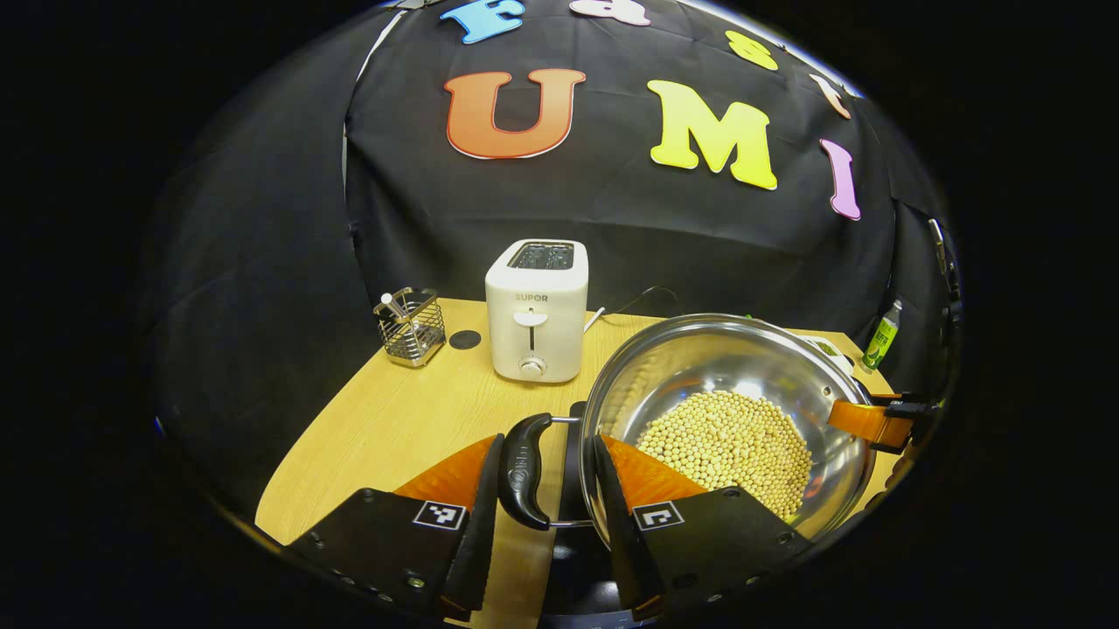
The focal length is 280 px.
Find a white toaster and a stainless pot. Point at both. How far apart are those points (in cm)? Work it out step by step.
White toaster: at (538, 273), depth ≈ 30.6 cm
Stainless pot: at (697, 352), depth ≈ 21.6 cm
Offset across the image ≈ 16.6 cm
Depth offset = 30.6 - 21.6 = 9.0 cm
Total distance = √(offset across the image² + depth offset²) = √(16.6² + 9.0²) = 18.9 cm
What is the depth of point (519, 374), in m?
0.341
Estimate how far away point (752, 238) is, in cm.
51.0
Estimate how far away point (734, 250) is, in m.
0.528
